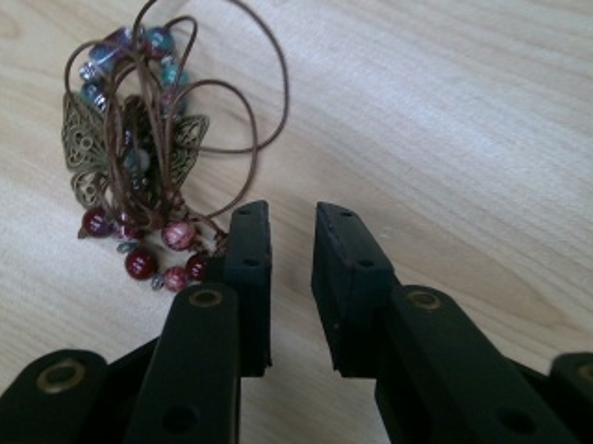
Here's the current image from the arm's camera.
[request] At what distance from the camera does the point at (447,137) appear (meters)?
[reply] About 0.125 meters from the camera.
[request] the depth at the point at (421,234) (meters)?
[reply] Its depth is about 0.124 meters.
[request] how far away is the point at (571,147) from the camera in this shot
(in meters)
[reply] Somewhere near 0.125 meters.
